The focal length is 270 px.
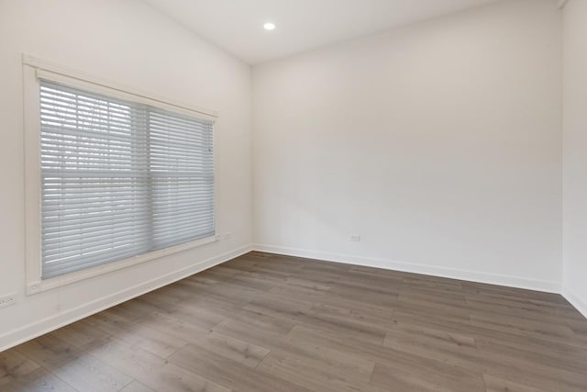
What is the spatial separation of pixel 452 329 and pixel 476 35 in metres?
3.25

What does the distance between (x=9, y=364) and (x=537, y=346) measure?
148 inches

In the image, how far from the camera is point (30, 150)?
2.10 metres

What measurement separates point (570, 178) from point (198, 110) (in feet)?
14.0

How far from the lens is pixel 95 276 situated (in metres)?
2.54

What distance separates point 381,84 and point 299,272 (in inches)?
111

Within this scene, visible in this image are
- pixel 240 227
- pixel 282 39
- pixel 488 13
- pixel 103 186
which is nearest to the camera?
pixel 103 186

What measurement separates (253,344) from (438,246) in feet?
8.53

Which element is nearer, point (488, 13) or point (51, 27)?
point (51, 27)

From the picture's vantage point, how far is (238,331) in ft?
7.24

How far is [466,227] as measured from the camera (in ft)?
10.6

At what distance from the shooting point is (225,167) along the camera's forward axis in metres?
4.11

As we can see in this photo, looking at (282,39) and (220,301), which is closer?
(220,301)

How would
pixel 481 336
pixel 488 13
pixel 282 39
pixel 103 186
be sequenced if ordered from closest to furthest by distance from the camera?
pixel 481 336, pixel 103 186, pixel 488 13, pixel 282 39

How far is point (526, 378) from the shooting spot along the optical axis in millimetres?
1648

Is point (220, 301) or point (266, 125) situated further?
point (266, 125)

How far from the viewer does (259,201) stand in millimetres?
4668

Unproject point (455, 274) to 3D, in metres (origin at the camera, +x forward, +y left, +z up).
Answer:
(3.30, -2.01, -0.98)

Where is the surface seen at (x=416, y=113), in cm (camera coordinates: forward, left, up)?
(345, -160, 107)

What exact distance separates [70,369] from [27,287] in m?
0.82

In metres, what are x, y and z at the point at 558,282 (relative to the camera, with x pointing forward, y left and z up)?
(2.87, -2.86, -0.93)

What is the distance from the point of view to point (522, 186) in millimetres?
2969

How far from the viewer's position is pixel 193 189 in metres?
3.59
